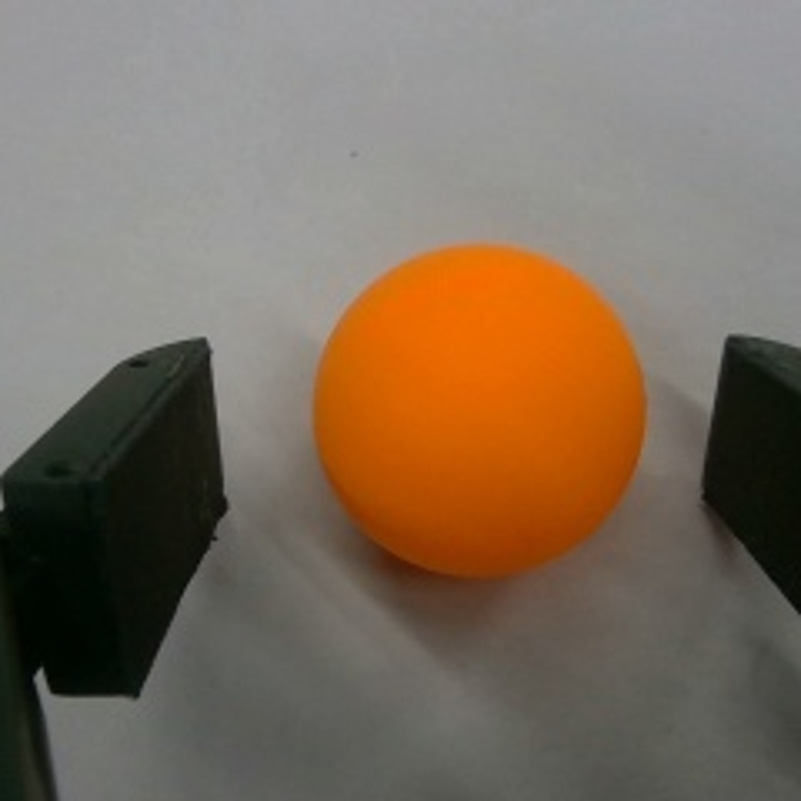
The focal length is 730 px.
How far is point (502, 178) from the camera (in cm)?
12.4
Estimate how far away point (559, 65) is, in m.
0.132
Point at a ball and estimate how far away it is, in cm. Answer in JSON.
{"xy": [478, 435], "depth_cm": 7.6}
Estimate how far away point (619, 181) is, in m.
0.122
